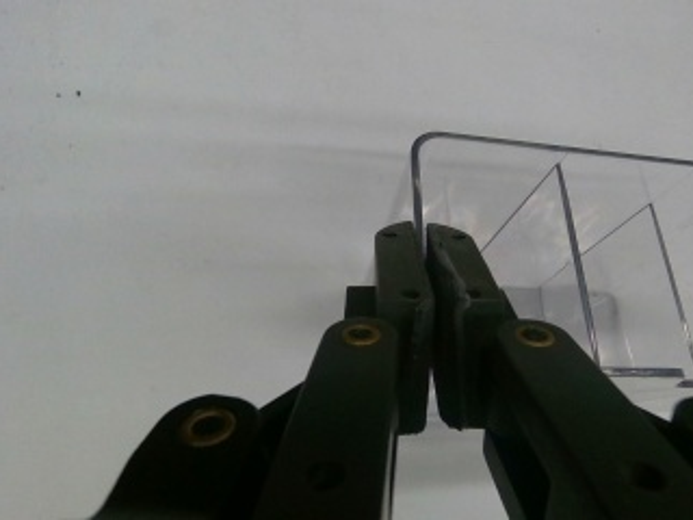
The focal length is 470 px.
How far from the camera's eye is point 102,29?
0.231m

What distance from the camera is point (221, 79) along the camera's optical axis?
230mm

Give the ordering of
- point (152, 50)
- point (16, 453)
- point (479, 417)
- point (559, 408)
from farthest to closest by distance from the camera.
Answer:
1. point (152, 50)
2. point (16, 453)
3. point (479, 417)
4. point (559, 408)

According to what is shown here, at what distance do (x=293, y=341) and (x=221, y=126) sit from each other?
0.345ft

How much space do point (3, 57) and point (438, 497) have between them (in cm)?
27.0

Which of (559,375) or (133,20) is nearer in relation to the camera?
(559,375)

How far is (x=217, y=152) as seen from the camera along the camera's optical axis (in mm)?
221

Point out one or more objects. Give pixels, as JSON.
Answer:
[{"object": "clear plastic organiser", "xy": [622, 269]}]

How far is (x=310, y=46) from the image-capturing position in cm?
23.9

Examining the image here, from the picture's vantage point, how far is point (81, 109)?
220mm

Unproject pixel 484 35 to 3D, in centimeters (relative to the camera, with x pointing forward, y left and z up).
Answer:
(25.1, -7.5, 12.3)

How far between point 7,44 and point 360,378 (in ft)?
0.812

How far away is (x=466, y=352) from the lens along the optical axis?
0.081 m

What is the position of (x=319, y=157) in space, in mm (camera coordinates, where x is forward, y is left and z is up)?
(225, 12, 49)

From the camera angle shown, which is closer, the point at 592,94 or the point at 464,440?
the point at 464,440

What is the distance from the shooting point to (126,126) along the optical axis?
22.0cm

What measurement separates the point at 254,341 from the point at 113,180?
3.68 inches

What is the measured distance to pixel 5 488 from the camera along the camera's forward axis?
0.595ft
